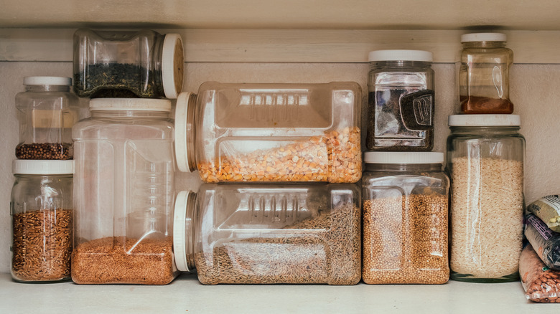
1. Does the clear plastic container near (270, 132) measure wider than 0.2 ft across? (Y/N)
Y
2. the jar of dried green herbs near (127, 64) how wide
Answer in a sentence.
My estimate is 0.3 ft.
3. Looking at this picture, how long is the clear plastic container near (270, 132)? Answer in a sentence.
I'd guess 0.8 ft.
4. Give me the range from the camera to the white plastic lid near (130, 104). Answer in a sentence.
It's about 4.1 ft away.
